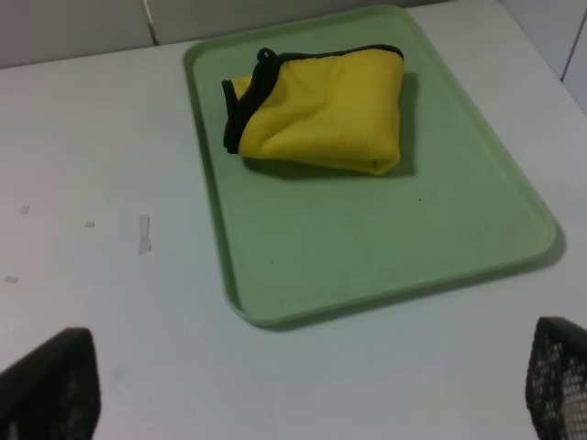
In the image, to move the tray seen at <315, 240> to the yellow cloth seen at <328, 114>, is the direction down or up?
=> Up.
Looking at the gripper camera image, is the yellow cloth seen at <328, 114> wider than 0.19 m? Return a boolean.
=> False
